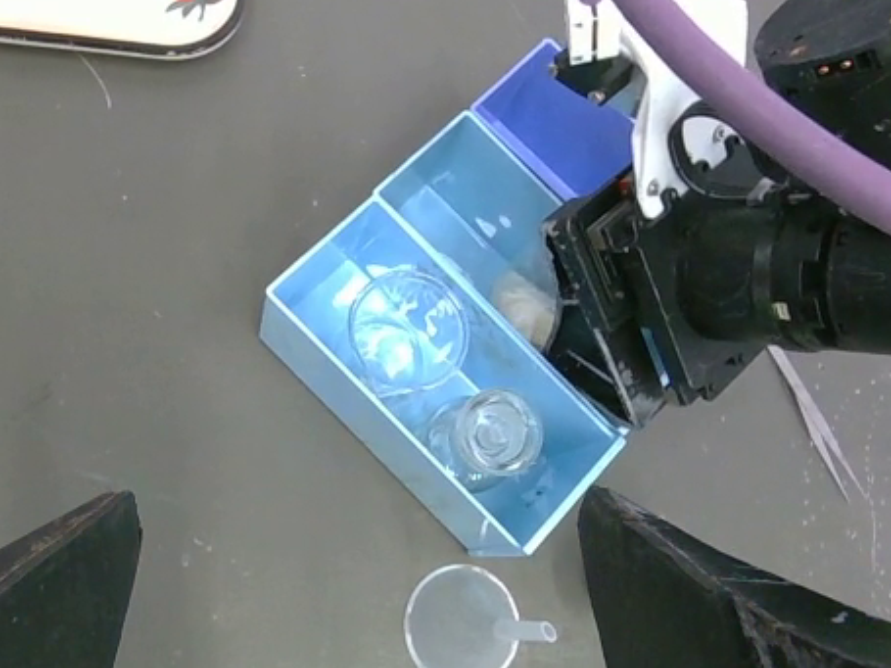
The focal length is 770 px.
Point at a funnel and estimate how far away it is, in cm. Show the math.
Position in the image: (465, 629)
Edges: (416, 590), (508, 666)
Span in pixels = sqrt((508 - 416)**2 + (666 - 590)**2) = 119 px
True span ~ 6.4 cm
Distance from the camera = focal length * true span / span in pixels = 770 * 6.4 / 119 = 41.4 cm
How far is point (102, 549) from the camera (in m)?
0.128
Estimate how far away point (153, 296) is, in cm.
40.6
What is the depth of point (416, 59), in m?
0.479
